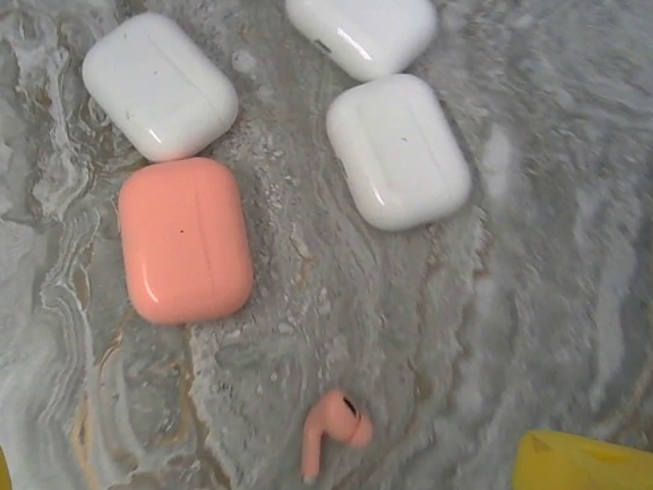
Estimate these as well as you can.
1. State the lateral offset of the white case at (158,86) with respect to the gripper tips.
left 3.6 centimetres
2. Do I correct left or right to get aligned with the pink charging case at (185,239)?
left
3. In the approach direction, what's the distance between the fingertips and the pink charging case at (185,239)?
around 9.7 centimetres
